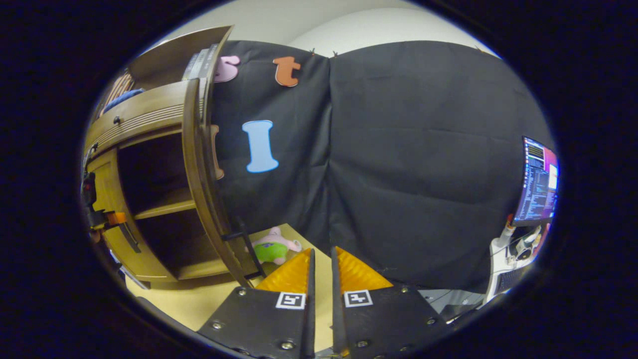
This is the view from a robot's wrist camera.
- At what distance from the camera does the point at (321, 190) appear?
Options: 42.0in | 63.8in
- 42.0in
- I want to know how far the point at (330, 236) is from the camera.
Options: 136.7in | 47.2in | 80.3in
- 47.2in
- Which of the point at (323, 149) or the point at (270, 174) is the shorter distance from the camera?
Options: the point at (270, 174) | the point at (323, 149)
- the point at (270, 174)
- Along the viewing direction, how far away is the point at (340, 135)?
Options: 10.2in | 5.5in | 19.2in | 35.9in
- 35.9in
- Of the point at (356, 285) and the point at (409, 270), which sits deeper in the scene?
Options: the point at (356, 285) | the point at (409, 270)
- the point at (409, 270)
